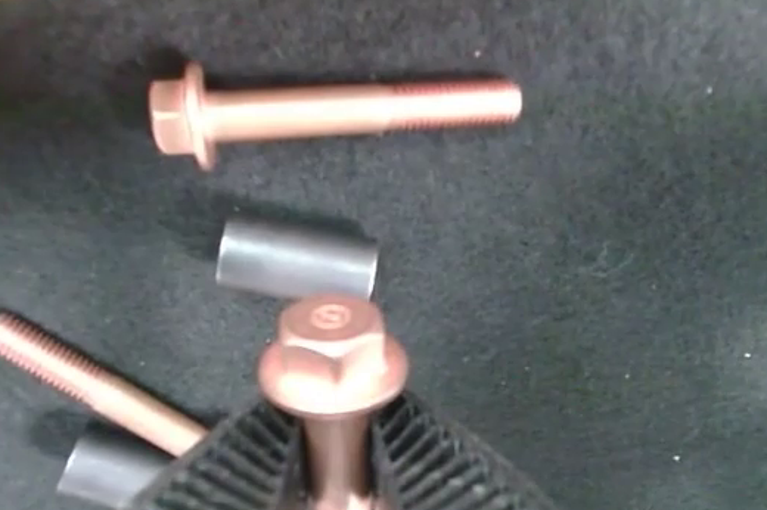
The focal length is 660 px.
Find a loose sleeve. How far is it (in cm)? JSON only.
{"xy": [297, 261], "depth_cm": 15.8}
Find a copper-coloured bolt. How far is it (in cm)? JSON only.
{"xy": [331, 364], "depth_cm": 9.9}
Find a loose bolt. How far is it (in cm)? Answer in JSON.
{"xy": [331, 106], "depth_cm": 14.3}
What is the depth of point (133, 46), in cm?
14.5
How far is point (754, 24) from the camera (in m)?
0.14
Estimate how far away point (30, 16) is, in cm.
14.2
